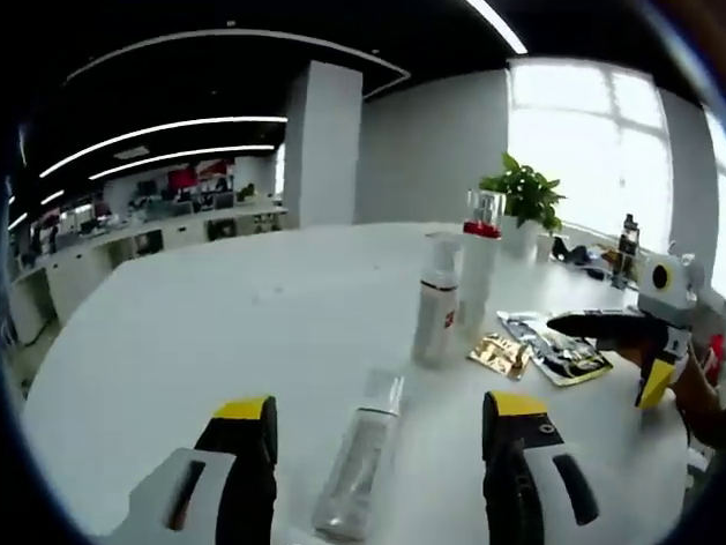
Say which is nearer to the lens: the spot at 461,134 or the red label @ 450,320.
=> The red label @ 450,320.
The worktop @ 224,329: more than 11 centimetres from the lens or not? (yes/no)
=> Yes.
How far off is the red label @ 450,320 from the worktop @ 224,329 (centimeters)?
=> 25.1 centimetres.
